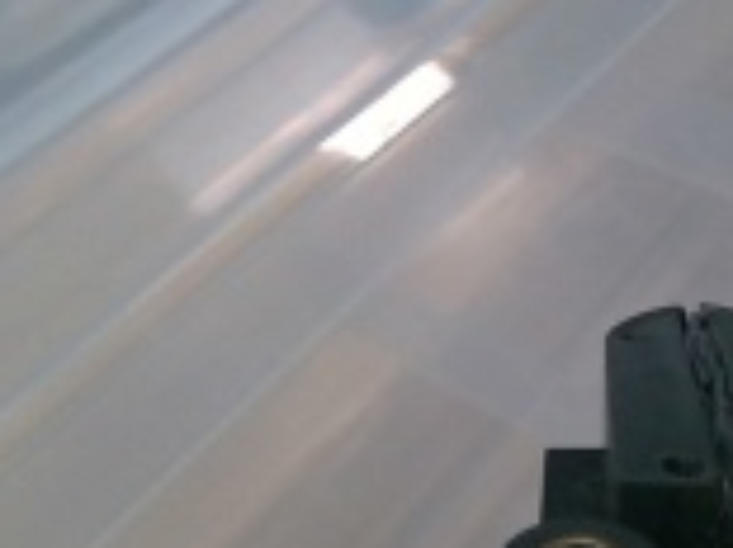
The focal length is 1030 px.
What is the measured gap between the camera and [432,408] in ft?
1.169

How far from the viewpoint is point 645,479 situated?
0.253 ft

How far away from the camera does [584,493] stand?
3.55 inches

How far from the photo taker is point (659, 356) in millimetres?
104

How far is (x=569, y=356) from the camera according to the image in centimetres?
35.4

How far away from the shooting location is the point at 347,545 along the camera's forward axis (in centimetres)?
32.9

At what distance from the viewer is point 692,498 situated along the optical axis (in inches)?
2.99

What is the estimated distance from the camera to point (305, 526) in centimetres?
33.8

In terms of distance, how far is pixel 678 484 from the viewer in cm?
7.6
